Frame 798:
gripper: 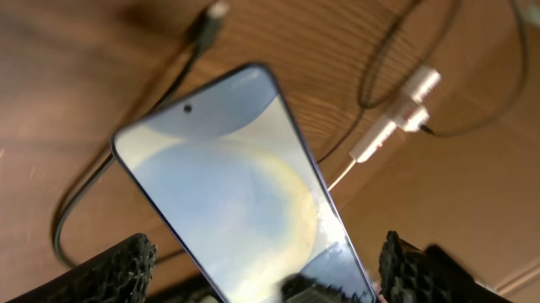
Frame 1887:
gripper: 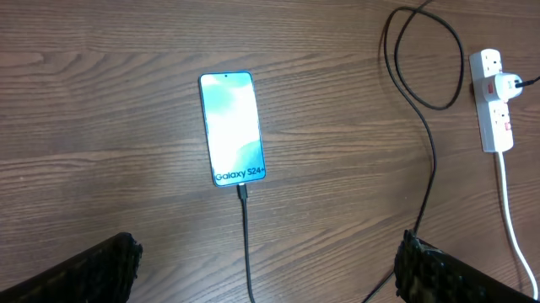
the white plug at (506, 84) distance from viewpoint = 19.9 inches.
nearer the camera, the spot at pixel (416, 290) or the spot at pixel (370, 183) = The spot at pixel (416, 290).
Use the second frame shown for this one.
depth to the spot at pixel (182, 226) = 14.4 inches.
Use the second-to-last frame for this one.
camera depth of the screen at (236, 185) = 4.9 inches.
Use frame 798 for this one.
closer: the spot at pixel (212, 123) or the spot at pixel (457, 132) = The spot at pixel (212, 123).
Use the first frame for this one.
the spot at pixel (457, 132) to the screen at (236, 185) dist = 33.0 inches.
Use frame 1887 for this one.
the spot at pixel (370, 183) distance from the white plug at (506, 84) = 12.9 inches.
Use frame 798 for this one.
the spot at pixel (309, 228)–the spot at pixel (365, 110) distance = 13.5 inches.
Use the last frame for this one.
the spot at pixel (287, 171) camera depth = 16.5 inches.
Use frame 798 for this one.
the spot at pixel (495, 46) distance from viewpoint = 27.5 inches.
